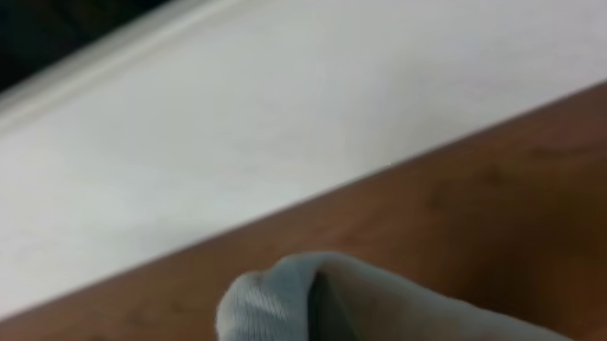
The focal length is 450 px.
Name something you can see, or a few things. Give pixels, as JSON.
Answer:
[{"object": "cloth", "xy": [441, 336]}]

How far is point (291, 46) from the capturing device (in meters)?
0.549

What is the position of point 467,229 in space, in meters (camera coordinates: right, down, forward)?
(0.223, 0.079, 0.617)

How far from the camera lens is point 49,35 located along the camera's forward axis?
1717 millimetres

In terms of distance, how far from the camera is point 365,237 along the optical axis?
2.228 feet

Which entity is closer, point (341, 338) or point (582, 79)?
point (341, 338)

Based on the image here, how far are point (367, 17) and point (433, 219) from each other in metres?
0.298

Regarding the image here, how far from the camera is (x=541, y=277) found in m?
0.542

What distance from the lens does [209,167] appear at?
0.681m

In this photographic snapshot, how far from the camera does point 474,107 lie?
659 millimetres

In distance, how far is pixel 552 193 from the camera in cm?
59.4

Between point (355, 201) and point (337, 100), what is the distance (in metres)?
0.184

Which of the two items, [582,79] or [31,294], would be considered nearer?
[582,79]

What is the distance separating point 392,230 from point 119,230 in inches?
17.90

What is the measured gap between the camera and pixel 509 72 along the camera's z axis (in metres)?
0.621

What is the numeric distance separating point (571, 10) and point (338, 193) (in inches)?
16.35

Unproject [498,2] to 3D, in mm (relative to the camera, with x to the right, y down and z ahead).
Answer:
(237, -205, 537)

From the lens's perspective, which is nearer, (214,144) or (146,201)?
(214,144)
